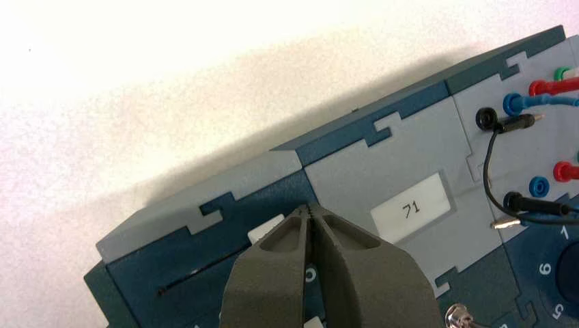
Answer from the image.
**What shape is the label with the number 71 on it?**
The label is a rectangle.

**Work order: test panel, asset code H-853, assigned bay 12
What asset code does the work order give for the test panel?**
H-853

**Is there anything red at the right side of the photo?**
Yes, there is.

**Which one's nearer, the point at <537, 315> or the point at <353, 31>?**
the point at <537, 315>

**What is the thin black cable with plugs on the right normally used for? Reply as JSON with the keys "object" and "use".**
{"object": "black cable with plugs", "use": "making an electrical connection"}

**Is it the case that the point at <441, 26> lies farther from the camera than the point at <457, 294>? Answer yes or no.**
yes

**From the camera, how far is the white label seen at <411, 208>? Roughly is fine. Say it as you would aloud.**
seventeen centimetres

